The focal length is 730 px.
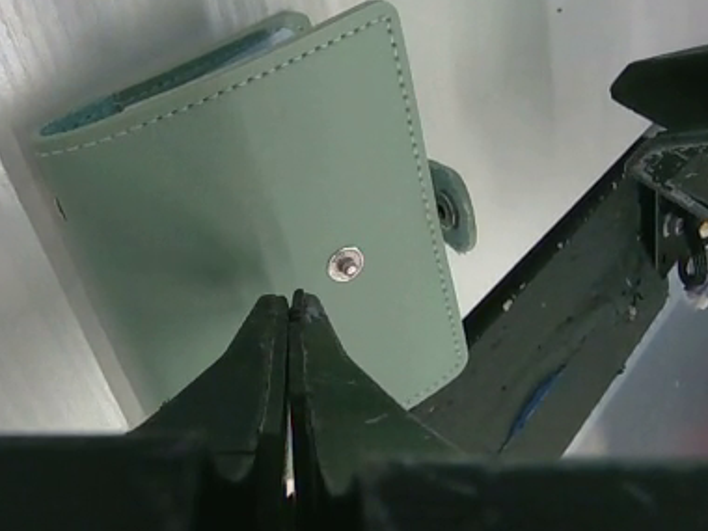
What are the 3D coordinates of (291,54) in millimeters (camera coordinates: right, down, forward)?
(-12, -40, 136)

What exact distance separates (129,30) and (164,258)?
4.8 centimetres

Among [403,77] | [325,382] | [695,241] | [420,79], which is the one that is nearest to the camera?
[325,382]

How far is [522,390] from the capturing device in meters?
0.334

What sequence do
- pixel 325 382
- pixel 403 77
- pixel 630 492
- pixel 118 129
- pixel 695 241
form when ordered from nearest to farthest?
1. pixel 630 492
2. pixel 325 382
3. pixel 118 129
4. pixel 403 77
5. pixel 695 241

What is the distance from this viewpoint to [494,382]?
31.2 cm

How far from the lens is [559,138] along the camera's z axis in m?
0.312

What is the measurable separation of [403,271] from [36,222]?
83mm

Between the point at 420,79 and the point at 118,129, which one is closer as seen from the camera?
the point at 118,129

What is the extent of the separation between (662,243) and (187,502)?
414 mm

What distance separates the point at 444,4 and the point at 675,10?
0.682 feet

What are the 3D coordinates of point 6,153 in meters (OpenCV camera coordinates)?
(-0.067, -0.021, 0.133)

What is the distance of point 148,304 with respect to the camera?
0.149 meters

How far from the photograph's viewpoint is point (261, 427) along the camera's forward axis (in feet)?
0.267

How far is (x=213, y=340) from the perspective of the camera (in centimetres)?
15.9

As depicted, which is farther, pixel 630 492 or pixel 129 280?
pixel 129 280

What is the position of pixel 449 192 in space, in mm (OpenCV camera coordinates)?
(23, -18, 177)

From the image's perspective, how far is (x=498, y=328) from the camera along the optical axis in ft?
1.003

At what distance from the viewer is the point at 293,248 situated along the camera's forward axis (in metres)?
0.156

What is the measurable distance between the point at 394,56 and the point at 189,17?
0.047 metres

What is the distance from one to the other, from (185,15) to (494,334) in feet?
0.636

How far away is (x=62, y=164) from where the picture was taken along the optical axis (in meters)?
0.130
